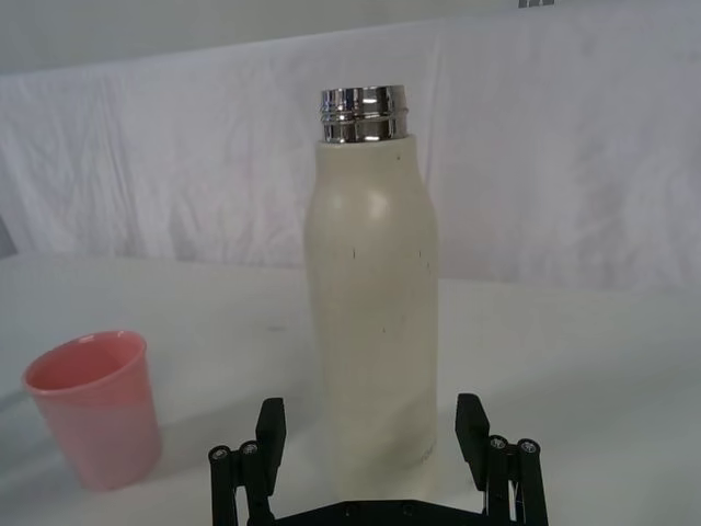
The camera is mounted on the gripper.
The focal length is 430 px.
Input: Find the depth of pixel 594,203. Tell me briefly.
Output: Depth: 53 centimeters.
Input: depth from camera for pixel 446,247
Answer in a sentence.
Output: The depth is 61 centimeters.
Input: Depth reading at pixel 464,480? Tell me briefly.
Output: Around 26 centimeters.
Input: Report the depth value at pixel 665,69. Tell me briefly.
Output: 46 centimeters from the camera.
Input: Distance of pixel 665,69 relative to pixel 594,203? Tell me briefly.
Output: 15 centimeters
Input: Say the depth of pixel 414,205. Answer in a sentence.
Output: It's roughly 18 centimeters from the lens.
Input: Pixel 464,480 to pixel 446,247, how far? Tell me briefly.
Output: roughly 38 centimeters
